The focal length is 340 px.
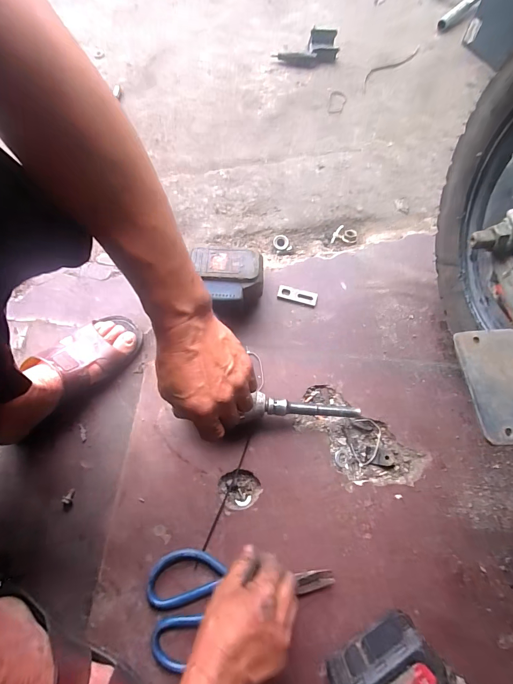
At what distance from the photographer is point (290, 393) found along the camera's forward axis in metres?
0.50

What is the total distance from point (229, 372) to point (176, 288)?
87 mm

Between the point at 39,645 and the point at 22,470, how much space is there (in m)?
0.21

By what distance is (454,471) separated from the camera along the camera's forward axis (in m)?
0.46

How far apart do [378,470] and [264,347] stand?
0.781 ft

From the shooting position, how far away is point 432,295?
0.54 meters

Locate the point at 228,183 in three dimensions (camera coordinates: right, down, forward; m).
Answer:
(-0.056, -0.314, 0.672)

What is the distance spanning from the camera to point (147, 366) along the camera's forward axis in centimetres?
52.0

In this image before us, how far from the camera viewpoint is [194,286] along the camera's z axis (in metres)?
0.28

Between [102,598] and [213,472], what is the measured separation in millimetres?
199

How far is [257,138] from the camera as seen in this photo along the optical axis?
29.57 inches

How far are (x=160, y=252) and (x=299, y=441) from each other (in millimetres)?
330

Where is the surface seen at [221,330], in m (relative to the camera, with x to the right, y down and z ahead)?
(-0.032, -0.011, 0.315)

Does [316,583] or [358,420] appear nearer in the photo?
[316,583]

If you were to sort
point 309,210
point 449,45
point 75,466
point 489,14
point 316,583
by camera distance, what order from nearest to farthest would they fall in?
point 316,583, point 75,466, point 309,210, point 489,14, point 449,45

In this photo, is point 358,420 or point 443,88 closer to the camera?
point 358,420

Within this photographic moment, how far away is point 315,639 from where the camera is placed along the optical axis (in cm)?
41.1

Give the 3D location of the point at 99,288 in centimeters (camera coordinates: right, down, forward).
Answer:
(-26.1, -8.9, 56.3)

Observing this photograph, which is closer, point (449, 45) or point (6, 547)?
point (6, 547)

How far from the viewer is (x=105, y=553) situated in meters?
0.44

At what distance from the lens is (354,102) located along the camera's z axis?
0.77m

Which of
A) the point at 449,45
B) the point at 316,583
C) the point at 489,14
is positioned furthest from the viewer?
the point at 449,45

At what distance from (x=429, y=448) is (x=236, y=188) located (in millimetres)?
560
